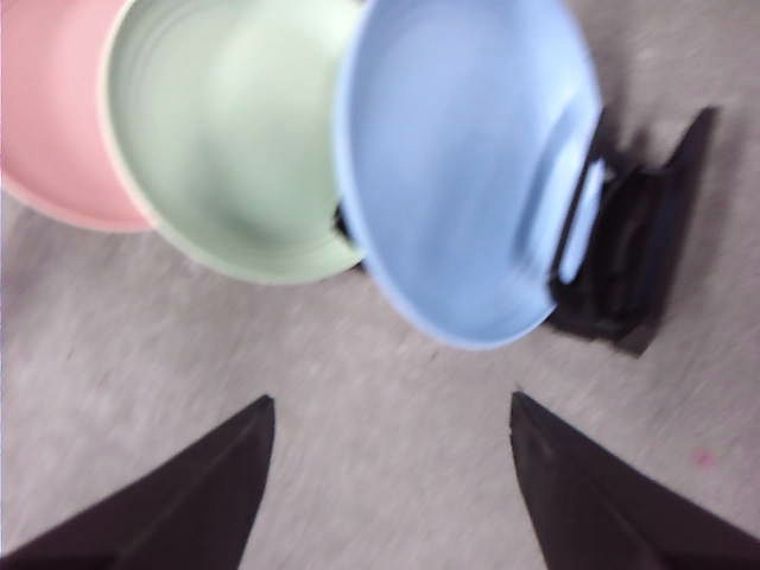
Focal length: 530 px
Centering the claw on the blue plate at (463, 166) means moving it 4.0 cm right and 2.6 cm up.
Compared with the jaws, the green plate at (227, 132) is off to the left.
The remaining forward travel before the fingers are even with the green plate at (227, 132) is 23.9 cm.
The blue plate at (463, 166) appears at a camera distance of 29.3 cm.
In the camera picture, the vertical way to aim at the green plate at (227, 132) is up.
